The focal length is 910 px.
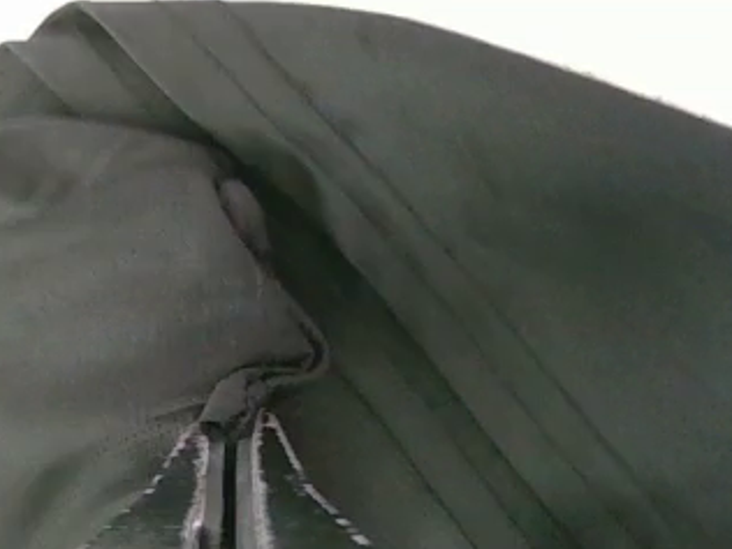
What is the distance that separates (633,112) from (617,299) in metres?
0.027

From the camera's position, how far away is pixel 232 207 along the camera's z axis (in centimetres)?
15.4

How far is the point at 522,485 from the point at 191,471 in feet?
0.188

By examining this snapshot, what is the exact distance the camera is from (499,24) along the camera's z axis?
0.141 metres

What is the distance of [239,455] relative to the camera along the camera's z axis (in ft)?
0.405

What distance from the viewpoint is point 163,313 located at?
149 millimetres

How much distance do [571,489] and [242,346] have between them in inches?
2.21

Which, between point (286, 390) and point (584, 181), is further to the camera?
point (286, 390)

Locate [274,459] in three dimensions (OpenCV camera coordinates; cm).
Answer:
(-1.2, 2.5, 12.1)

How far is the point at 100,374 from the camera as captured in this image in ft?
0.493

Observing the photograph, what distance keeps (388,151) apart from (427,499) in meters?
0.057

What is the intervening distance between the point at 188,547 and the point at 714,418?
80 mm

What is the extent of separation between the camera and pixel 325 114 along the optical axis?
14.9 centimetres

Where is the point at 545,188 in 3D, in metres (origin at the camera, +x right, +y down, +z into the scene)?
(0.026, -0.012, 0.138)

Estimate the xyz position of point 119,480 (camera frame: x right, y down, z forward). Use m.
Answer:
(-0.042, 0.035, 0.150)

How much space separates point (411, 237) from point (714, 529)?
6.1 cm

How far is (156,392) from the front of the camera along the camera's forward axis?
150 mm

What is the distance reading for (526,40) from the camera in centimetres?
14.0

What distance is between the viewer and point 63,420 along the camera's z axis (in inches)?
5.98
